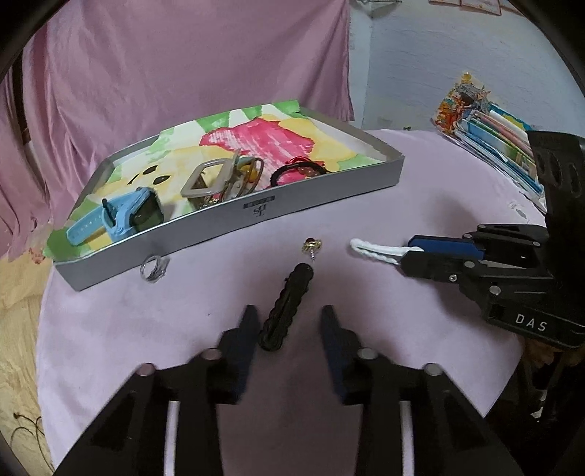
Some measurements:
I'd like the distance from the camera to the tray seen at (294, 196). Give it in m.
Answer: about 0.168 m
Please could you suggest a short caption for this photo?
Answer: Robot gripper above a cluttered table
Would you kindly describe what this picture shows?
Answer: A black gripper reaches over a pale pinkish cloth-covered table with a slim black object, a few small metallic items, a gray-sided tray holding assorted things, and a stack of books or magazines, while another black device holds a white-tipped item at the right.
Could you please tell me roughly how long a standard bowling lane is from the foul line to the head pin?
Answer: A standard bowling lane is about 60 feet, or 18.3 metres, from the foul line to the head pin.
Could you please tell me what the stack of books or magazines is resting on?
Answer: The table with the pale cloth
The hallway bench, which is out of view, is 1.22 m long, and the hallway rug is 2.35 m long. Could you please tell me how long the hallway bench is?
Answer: 1.22 m
